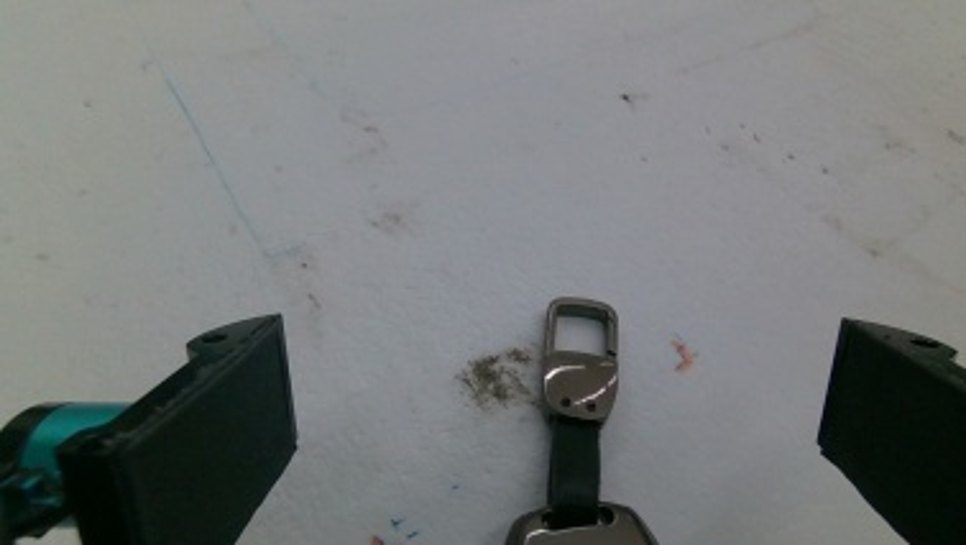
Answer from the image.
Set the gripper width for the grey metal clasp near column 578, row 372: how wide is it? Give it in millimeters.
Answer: 20 millimeters
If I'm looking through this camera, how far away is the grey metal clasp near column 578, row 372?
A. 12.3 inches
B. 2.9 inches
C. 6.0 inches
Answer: C
